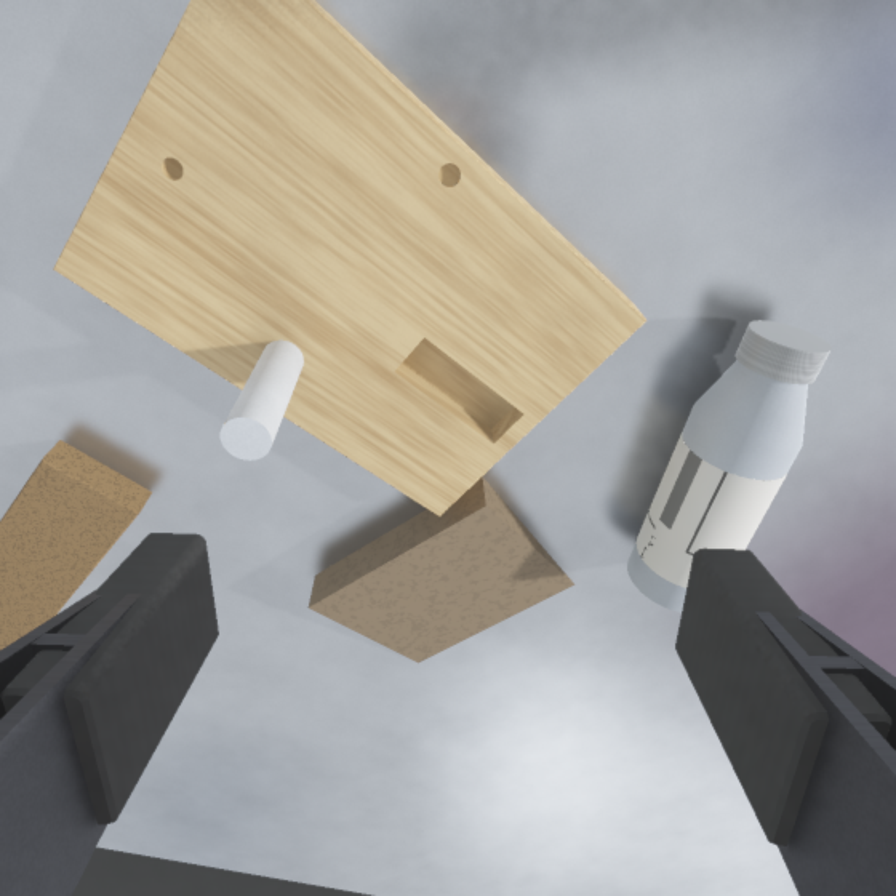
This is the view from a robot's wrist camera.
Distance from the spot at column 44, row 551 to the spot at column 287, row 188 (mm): 210 millimetres
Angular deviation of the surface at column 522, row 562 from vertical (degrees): 76 degrees
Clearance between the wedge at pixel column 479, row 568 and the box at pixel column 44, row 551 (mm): 90 millimetres
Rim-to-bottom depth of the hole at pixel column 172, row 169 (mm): 4 millimetres
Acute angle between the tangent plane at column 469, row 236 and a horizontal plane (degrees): 0 degrees
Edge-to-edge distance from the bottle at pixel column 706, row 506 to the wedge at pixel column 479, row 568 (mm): 35 millimetres
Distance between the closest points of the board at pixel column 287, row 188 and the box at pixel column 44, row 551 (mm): 84 millimetres
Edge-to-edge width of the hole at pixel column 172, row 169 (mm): 7 millimetres
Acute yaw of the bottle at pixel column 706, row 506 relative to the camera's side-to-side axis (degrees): 81 degrees
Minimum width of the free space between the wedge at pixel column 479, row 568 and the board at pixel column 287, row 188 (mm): 6 millimetres
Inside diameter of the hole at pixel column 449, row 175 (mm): 7 millimetres
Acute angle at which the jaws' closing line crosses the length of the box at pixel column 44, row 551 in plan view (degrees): 49 degrees
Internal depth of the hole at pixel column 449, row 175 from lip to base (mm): 3 millimetres
